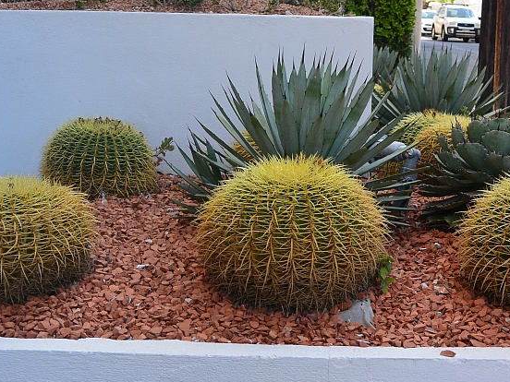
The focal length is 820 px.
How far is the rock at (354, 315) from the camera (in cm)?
212.0
